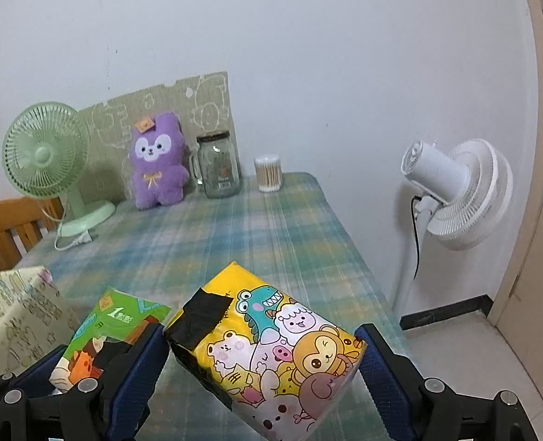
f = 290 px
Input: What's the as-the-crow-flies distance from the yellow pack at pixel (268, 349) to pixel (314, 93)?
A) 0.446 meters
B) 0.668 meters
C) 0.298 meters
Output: B)
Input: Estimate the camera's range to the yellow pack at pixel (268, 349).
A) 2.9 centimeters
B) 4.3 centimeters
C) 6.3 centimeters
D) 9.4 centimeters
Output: D)
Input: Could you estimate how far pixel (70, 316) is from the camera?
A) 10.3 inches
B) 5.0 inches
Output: A)
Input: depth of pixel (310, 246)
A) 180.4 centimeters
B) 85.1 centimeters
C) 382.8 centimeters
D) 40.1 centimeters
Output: D)
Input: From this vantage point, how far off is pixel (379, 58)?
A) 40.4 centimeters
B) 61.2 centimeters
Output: B)
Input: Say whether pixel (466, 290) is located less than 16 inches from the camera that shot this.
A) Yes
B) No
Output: B)
